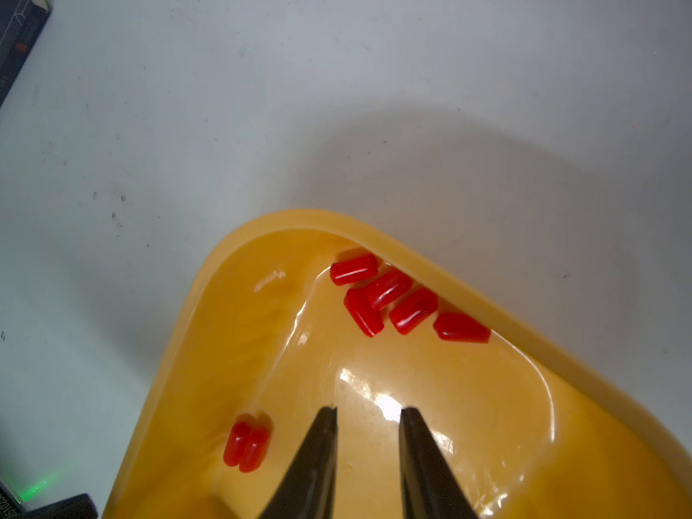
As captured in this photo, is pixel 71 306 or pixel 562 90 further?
pixel 71 306

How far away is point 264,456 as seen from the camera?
0.17m

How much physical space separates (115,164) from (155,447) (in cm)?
16.0

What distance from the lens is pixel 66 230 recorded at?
21.6 cm

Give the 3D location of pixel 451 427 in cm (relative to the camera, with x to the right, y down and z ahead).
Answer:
(5.0, 7.4, 13.6)

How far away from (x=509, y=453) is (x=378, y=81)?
169 millimetres

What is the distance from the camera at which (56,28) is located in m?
0.20

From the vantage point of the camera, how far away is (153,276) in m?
0.19

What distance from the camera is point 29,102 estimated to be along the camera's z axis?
0.708 ft

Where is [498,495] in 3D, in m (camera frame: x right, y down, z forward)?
(0.071, 0.102, 0.131)

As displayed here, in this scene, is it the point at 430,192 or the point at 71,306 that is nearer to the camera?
the point at 430,192

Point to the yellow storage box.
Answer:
[304, 219]

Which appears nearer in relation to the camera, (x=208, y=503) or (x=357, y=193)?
(x=357, y=193)

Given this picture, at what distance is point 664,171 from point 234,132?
192 mm

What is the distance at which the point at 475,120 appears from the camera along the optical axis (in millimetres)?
122

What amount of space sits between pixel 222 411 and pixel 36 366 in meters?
0.20

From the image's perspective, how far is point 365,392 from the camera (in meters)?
0.15

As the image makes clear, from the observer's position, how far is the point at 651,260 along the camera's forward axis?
106mm
